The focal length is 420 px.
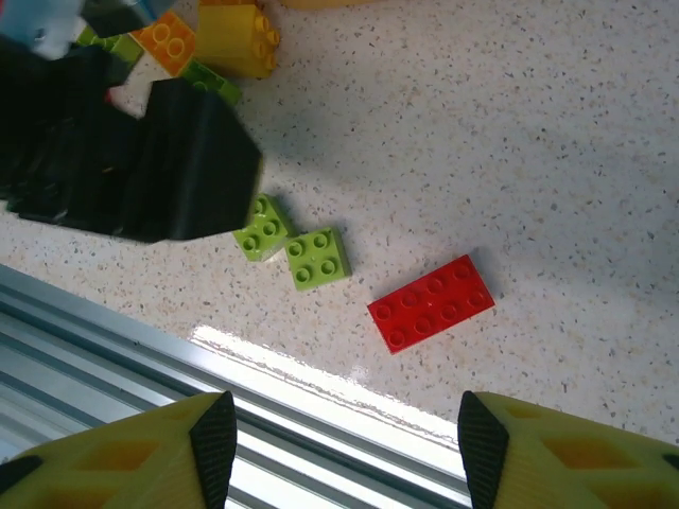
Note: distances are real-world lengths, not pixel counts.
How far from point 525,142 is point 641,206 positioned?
0.069m

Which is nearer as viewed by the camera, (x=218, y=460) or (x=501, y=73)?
(x=218, y=460)

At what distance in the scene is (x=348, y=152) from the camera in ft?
0.863

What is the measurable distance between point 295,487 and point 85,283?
0.215 metres

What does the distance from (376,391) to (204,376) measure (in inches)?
4.80

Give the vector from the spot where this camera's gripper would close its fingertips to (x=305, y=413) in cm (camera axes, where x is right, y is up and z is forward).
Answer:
(-2.5, -6.5, 17.6)

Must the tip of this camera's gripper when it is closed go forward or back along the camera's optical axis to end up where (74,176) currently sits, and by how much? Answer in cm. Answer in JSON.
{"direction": "forward", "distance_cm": 3.6}

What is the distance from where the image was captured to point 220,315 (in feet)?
0.933

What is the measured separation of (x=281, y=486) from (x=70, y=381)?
0.184 meters

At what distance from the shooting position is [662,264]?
0.716 feet

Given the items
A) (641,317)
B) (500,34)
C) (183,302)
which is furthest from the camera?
(183,302)

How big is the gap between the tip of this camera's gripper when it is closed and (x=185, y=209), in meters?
0.101

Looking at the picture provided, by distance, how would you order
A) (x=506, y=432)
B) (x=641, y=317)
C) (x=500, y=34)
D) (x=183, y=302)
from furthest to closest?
(x=183, y=302) > (x=500, y=34) > (x=641, y=317) > (x=506, y=432)

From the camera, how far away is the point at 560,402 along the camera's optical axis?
230 mm

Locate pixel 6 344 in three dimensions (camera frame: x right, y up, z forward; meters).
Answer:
(-0.272, -0.070, 0.335)

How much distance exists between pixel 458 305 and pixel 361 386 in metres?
0.082

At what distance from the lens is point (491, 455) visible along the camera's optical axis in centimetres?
7.5

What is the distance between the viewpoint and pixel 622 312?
22.3 centimetres

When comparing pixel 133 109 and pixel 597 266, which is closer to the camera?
pixel 597 266

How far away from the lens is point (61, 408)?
0.319 metres

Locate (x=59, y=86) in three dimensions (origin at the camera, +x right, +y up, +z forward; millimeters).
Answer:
(-94, 57, 137)

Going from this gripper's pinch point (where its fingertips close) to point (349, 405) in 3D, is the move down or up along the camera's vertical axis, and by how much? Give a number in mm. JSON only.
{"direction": "down", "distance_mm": 58}

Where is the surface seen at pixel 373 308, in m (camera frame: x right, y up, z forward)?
(0.019, -0.028, 0.237)

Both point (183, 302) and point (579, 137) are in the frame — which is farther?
point (183, 302)

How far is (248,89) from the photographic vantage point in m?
0.282

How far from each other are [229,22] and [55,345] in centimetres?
27.3

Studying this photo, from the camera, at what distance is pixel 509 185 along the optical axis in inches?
9.38
